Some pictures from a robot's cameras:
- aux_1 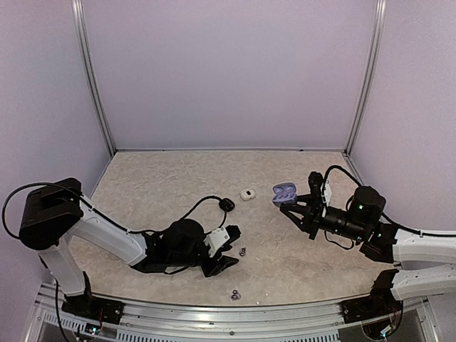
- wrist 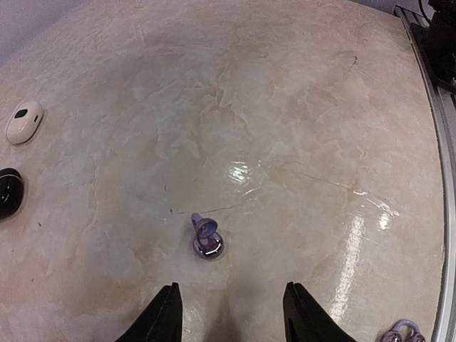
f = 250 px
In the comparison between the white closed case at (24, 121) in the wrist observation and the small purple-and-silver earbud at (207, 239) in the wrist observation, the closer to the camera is the small purple-and-silver earbud.
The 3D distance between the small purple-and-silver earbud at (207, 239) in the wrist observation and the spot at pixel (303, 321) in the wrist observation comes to 89 millimeters.
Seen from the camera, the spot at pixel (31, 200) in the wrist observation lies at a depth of 171 millimeters.
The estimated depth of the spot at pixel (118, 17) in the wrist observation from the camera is 357 millimeters.
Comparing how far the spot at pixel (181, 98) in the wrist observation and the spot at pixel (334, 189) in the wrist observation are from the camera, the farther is the spot at pixel (181, 98) in the wrist observation.
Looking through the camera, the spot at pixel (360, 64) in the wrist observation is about 246 millimeters away.
